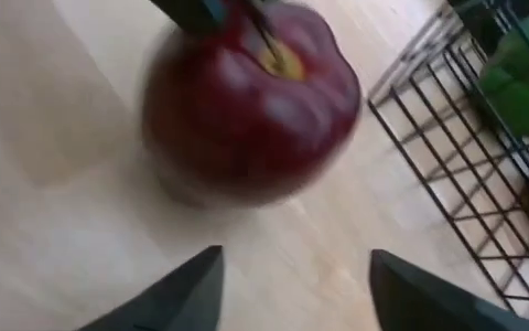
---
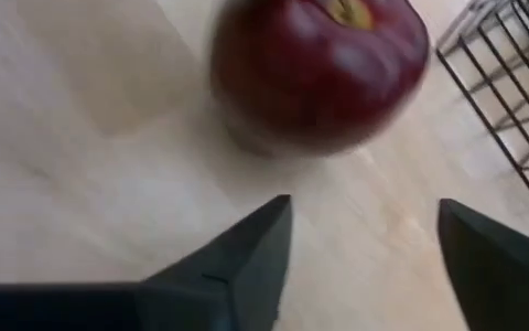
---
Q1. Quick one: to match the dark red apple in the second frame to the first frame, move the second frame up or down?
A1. Down.

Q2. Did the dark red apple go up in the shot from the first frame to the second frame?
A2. Yes.

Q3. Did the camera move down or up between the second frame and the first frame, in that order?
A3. Up.

